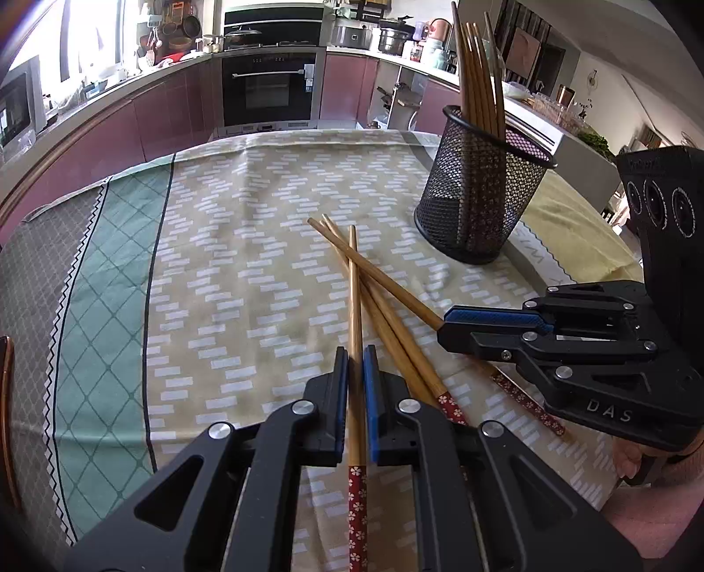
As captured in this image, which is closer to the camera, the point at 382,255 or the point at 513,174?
the point at 513,174

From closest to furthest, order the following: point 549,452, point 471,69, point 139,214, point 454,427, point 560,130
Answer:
point 454,427 < point 549,452 < point 471,69 < point 139,214 < point 560,130

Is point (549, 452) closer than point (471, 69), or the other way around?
point (549, 452)

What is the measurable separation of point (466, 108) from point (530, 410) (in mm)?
215

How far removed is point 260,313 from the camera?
14.4 cm

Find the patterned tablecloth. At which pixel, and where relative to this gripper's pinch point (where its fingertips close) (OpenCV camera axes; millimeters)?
(247,247), offset (-72, -61, 43)

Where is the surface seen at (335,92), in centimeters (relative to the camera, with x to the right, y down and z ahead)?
(-15.9, -163.9, 187.6)

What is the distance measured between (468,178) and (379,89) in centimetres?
205.0

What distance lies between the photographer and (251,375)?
0.399 ft

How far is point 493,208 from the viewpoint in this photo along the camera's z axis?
0.525 feet

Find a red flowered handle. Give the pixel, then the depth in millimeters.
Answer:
(357,510), 84 millimeters

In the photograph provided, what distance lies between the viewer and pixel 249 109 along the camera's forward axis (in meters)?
1.805

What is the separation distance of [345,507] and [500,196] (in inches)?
7.66

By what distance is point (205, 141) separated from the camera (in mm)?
1667

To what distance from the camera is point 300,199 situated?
0.702 ft

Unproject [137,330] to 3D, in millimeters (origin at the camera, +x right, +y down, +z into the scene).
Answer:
(-128, 27, 121)

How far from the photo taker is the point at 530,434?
0.378ft

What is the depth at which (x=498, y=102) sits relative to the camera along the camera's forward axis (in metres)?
0.160

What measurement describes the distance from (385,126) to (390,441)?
1.927 meters
